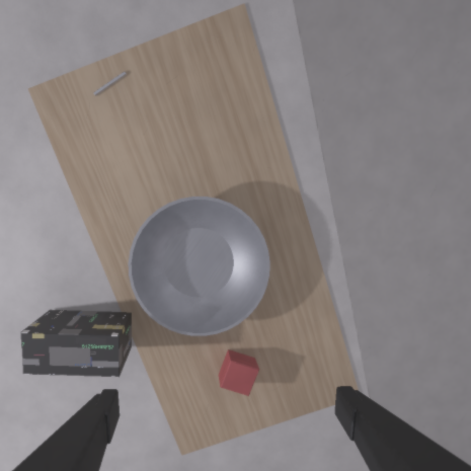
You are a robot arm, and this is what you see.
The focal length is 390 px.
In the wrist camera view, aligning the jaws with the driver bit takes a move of 0.10 meters to the left and 0.17 meters up.
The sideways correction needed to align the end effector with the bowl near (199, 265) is 0.01 meters to the left.
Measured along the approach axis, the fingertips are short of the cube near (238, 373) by 0.24 meters.
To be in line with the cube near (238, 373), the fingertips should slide 0.03 meters to the right.
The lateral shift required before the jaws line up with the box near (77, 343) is 0.12 meters to the left.
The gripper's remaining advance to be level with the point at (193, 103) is 0.28 meters.
